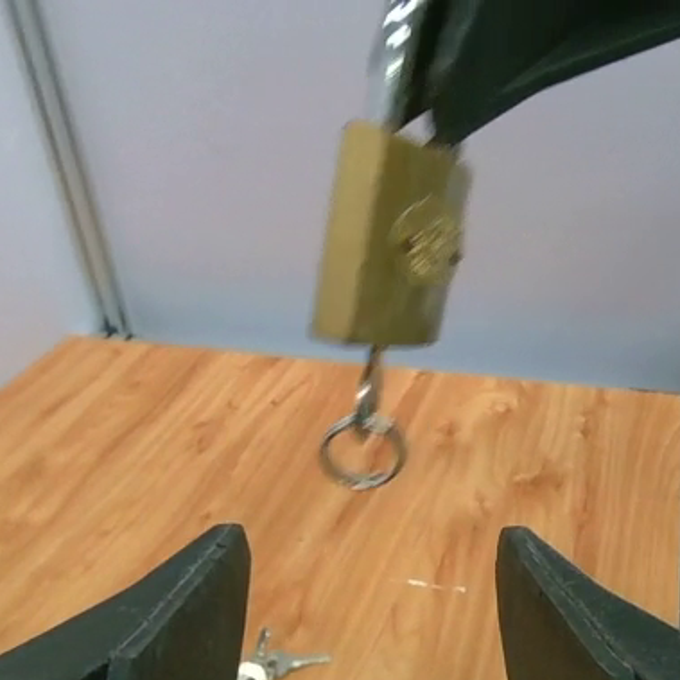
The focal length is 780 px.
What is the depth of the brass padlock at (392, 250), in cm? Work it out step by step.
True span: about 2.9 cm
Edge pixels: (378, 344), (409, 141)
Apparent span = sqrt((409 - 378)^2 + (344 - 141)^2) = 205 px
Depth = focal length * true span / apparent span = 780 * 2.9 / 205 = 11.0 cm
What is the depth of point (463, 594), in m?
0.547
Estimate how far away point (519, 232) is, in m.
0.767
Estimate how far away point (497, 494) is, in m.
0.633
